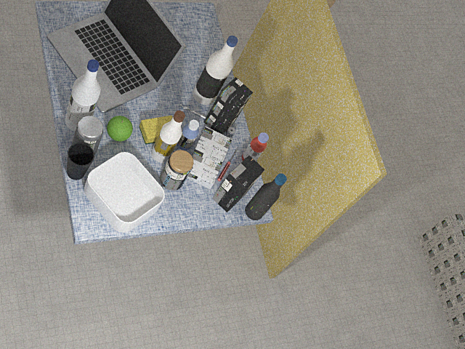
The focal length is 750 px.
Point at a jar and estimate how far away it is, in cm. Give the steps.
Location: (89, 131)
Edge pixels: (75, 129), (101, 137)
Apparent size = √((101 - 75)² + (137 - 129)²) = 27 px
Physical size ≈ 7.4 cm
Depth = focal length · physical size / apparent size = 750 · 7.4 / 27 = 205.6 cm
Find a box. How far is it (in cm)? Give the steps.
Location: (227, 106)
Edge pixels: (216, 98), (239, 113)
Apparent size = √((239 - 216)² + (113 - 98)²) = 27 px
Physical size ≈ 8.2 cm
Depth = focal length · physical size / apparent size = 750 · 8.2 / 27 = 227.8 cm
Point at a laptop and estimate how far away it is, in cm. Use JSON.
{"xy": [120, 49], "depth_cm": 240.4}
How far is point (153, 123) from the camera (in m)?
2.287
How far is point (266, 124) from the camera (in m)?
2.832
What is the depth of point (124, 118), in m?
2.228
